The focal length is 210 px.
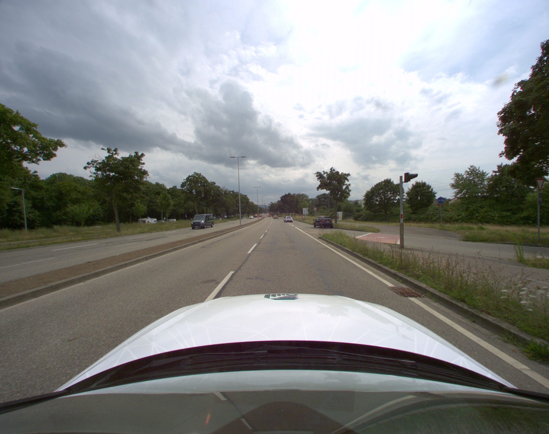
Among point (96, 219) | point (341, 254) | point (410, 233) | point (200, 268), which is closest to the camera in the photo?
point (200, 268)

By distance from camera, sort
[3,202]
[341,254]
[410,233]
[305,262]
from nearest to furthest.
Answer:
[305,262] < [341,254] < [410,233] < [3,202]

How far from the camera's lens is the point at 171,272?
18.8 ft

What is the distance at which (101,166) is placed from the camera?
2104 cm

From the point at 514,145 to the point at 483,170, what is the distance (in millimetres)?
41937

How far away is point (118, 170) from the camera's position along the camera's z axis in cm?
2248

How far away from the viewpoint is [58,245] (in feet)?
51.2

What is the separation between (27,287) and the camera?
14.0ft

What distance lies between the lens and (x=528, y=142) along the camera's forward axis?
36.6 ft

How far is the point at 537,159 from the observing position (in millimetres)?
11173

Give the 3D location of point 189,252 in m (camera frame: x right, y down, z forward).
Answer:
(-3.86, 1.59, 8.93)

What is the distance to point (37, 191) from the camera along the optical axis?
36139 mm

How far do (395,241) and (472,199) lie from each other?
139 ft

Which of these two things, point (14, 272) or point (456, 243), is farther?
point (456, 243)

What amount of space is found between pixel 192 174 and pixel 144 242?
3822 centimetres

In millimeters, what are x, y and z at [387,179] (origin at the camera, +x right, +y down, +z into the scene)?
(30975, -10111, 58034)

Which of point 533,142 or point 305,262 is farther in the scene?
point 533,142

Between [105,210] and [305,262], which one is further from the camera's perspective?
[105,210]

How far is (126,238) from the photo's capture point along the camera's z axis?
1885 centimetres

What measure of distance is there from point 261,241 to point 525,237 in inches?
599

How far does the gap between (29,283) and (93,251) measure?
283 inches

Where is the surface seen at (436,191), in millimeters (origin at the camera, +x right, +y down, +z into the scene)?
(37970, -5704, 49396)

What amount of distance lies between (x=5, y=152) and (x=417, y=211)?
65.0m
